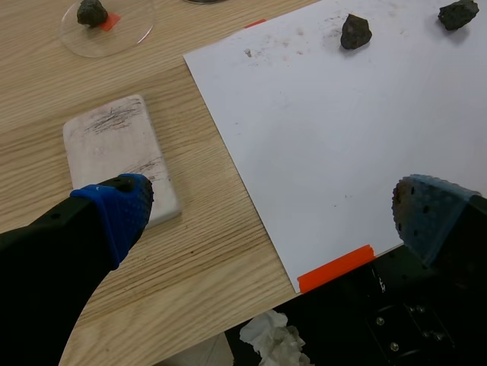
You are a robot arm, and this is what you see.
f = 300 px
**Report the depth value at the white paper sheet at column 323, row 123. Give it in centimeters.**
22.1

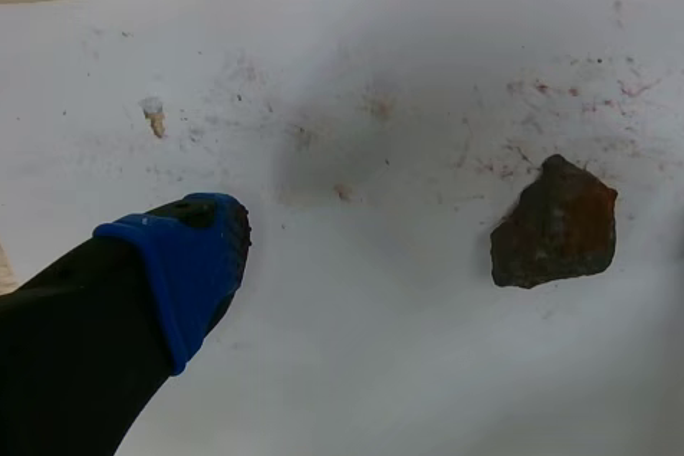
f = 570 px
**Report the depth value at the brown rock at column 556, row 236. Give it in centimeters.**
10.8

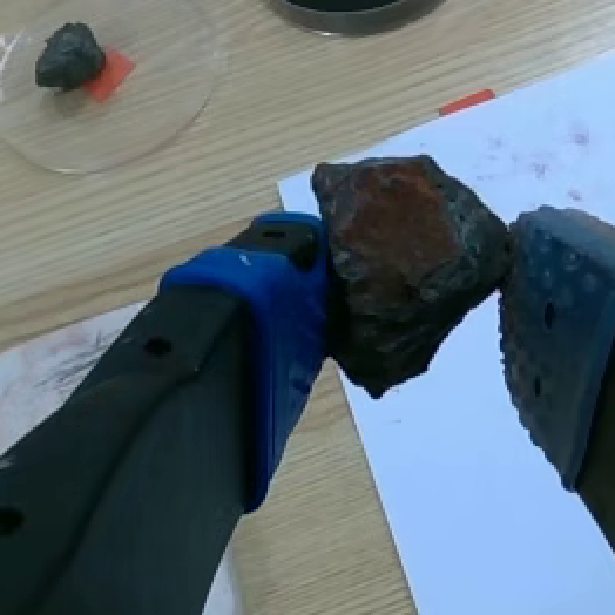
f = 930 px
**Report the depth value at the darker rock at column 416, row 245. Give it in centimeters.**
12.6

